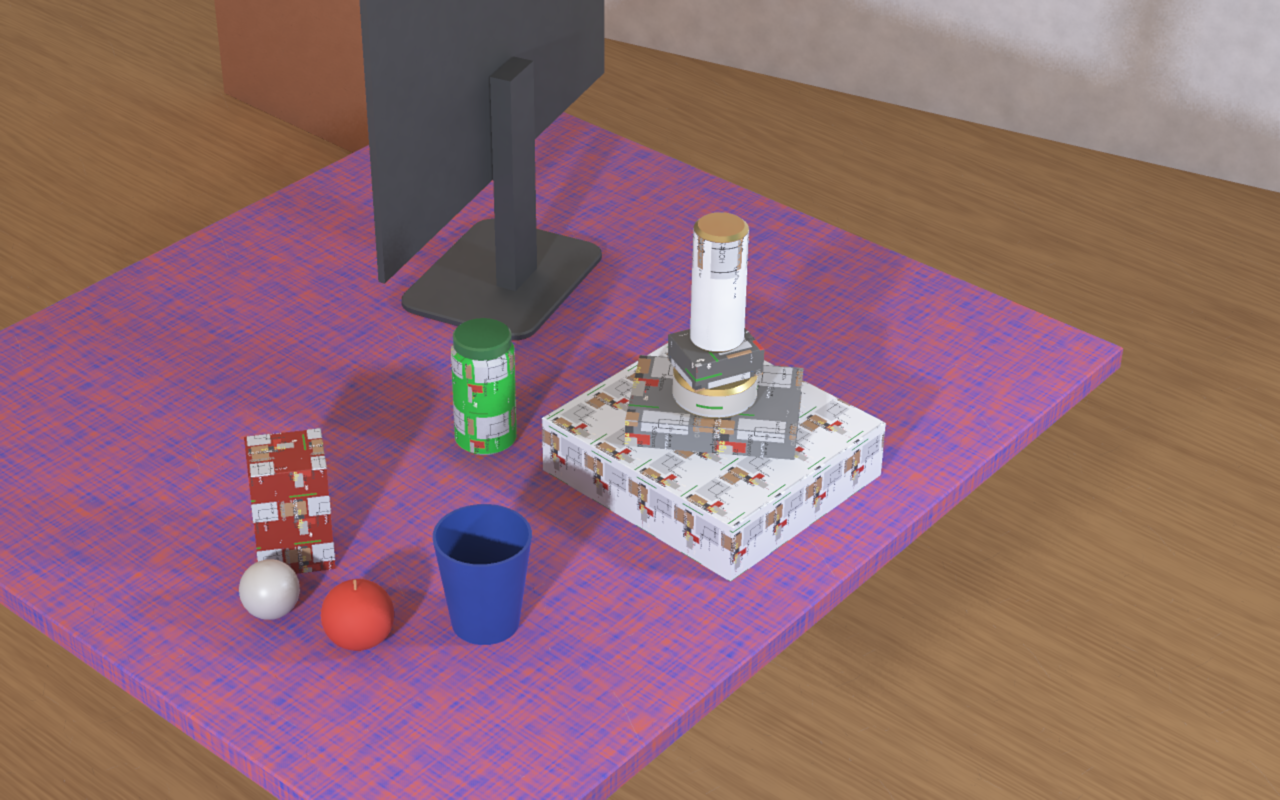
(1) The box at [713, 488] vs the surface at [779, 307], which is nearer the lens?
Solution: box at [713, 488]
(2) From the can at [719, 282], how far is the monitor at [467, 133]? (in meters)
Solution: 0.41
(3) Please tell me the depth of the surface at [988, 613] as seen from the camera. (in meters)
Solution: 3.27
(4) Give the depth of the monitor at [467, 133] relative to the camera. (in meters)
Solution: 2.38
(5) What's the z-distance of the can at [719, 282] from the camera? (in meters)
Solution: 2.11
